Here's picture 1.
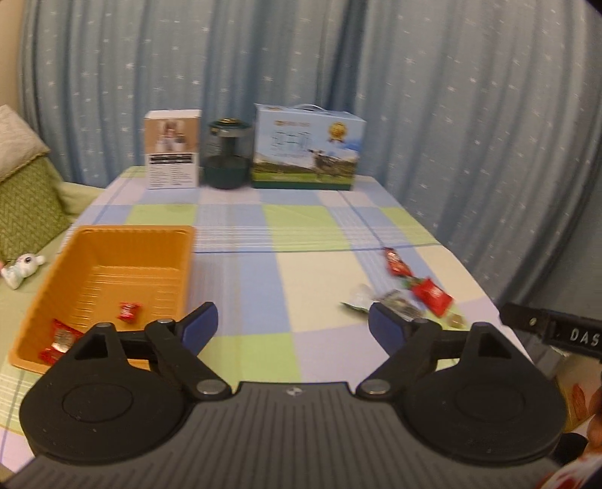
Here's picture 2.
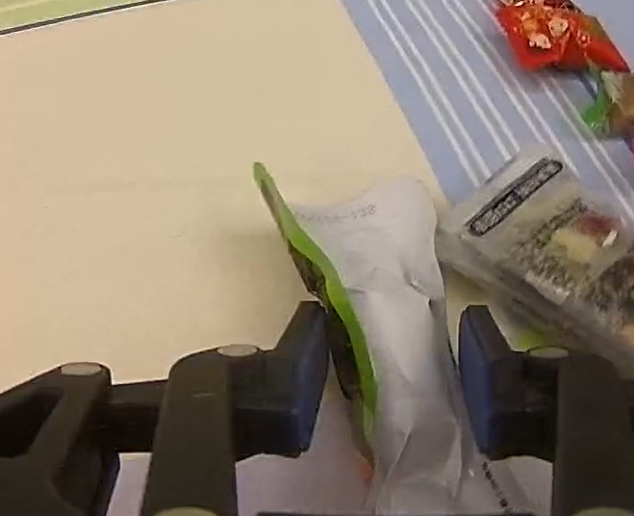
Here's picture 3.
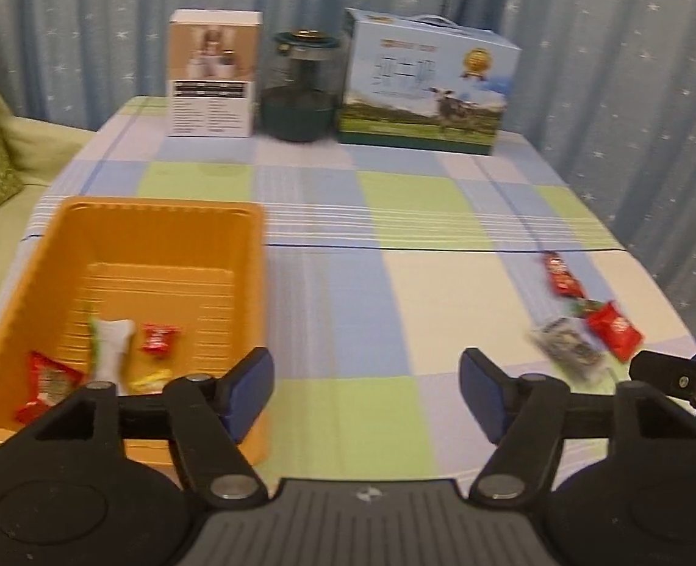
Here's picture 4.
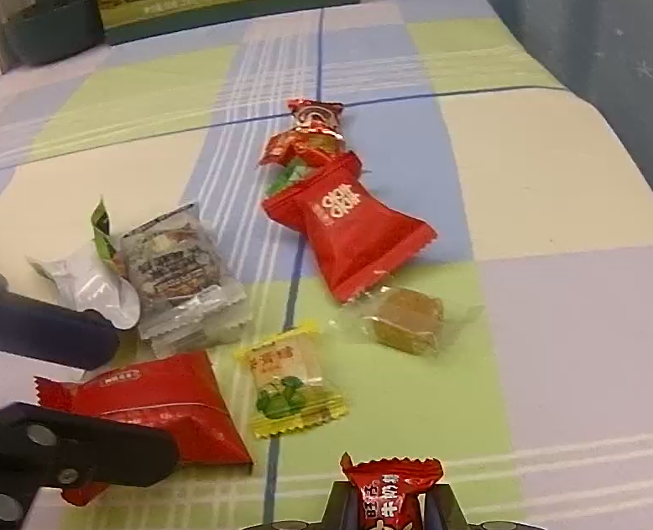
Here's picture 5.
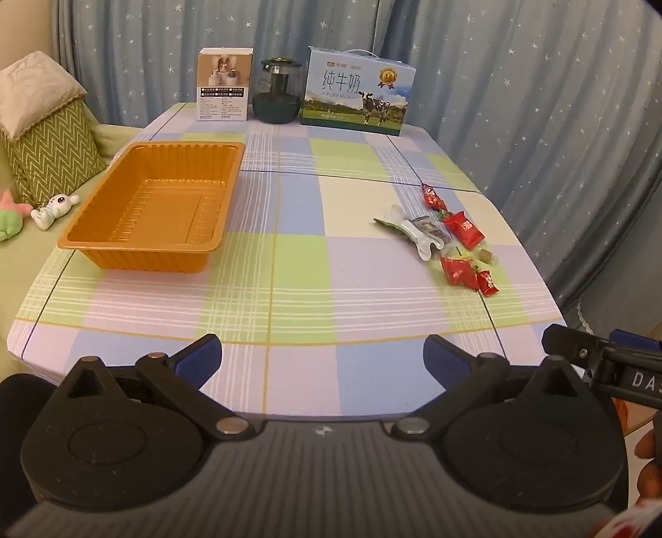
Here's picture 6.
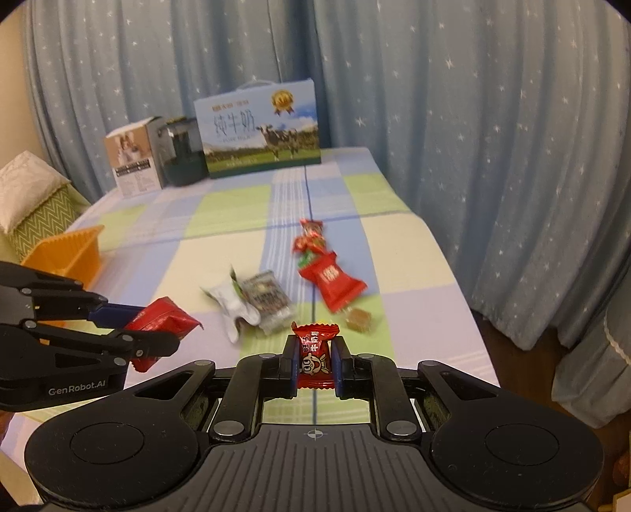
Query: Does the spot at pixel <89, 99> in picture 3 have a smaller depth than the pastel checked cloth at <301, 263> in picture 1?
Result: No.
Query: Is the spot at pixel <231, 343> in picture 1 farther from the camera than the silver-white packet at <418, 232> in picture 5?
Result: No.
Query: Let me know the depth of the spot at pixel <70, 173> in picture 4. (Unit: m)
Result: 0.392
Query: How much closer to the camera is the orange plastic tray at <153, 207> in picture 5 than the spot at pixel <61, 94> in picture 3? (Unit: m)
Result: 0.618
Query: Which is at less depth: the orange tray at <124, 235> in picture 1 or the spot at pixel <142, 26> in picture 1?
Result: orange tray at <124, 235> in picture 1
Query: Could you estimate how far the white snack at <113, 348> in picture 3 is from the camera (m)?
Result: 0.335
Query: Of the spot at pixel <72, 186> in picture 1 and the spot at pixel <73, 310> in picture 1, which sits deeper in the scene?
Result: spot at pixel <72, 186> in picture 1
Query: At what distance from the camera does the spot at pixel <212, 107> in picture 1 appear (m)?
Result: 0.879
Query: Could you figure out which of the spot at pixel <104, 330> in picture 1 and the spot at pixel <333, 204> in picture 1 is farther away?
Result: spot at pixel <333, 204> in picture 1
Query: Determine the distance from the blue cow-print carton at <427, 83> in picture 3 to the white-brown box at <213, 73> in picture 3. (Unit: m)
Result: 0.330
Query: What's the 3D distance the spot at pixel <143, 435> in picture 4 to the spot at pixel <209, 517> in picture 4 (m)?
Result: 0.039
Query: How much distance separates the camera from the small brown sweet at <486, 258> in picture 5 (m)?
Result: 0.457
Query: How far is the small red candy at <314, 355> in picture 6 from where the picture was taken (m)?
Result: 0.132
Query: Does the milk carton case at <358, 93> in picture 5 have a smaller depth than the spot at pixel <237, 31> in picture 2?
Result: No.
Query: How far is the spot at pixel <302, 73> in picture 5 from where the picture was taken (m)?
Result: 0.670
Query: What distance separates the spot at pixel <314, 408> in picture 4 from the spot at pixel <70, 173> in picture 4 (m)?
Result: 0.273
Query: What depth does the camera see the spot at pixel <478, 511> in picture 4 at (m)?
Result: 0.171
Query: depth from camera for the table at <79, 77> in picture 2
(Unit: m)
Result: 0.240
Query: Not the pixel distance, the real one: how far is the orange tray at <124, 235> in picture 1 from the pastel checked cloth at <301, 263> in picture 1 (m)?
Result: 0.299
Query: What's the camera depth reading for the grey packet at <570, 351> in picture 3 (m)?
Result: 0.409
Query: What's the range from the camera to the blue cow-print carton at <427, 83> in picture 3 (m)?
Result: 0.659
